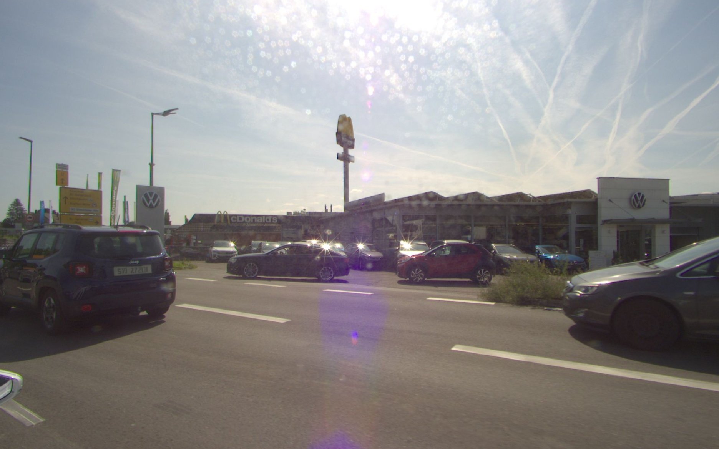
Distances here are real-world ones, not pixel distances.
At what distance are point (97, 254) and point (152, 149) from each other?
18.0 meters

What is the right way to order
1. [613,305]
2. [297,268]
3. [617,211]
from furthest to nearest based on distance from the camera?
[617,211], [297,268], [613,305]

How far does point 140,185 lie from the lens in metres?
19.4

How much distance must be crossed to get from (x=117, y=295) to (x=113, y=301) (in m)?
0.10

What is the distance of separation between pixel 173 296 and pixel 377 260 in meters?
15.0

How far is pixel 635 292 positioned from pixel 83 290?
741cm

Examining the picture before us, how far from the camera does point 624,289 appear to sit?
16.3 ft

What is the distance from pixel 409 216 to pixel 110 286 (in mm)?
21204

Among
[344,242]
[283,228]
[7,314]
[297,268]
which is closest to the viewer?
[7,314]

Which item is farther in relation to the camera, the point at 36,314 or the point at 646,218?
the point at 646,218

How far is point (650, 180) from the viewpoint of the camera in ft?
69.5

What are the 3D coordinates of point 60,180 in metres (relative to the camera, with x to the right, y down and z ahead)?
(-17.68, -2.49, 22.20)

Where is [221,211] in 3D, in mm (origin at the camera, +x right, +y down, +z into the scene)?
(-13866, -1269, 37735)

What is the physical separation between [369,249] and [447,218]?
5.00 metres

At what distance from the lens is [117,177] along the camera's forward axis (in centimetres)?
4218

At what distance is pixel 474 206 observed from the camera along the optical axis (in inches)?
904

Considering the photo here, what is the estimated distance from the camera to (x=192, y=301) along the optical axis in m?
8.45

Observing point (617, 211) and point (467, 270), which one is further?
point (617, 211)

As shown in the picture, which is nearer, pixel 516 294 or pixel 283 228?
pixel 516 294

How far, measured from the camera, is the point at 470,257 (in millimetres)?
14026

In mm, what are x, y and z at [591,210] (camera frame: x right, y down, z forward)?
(13202, -772, 21596)

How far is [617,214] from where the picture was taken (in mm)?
20795

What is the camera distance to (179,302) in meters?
6.44
